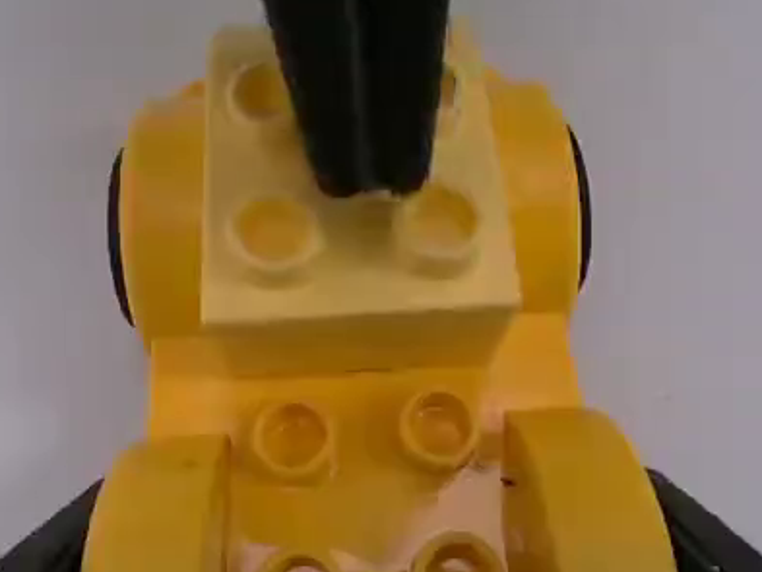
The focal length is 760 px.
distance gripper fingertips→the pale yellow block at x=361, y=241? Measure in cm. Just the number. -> 3.9
